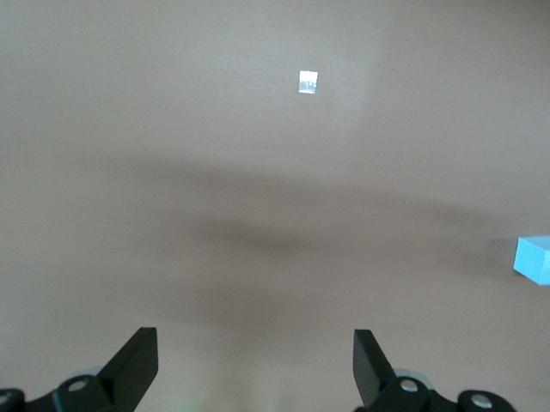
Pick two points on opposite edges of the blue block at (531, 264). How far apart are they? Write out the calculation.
True size: about 7.1 cm
Endpoints: (531, 237), (531, 279)
Size in the image = 279 - 237 = 42 px
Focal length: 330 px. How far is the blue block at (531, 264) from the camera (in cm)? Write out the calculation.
Depth = focal length * true size / size in the image = 330 * 7.1 / 42 = 55.8 cm
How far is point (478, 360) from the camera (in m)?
0.645
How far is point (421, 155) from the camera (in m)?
0.522
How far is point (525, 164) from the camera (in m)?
0.532
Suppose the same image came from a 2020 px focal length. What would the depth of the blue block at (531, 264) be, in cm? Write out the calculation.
Depth = focal length * true size / size in the image = 2020 * 7.1 / 42 = 341.5 cm
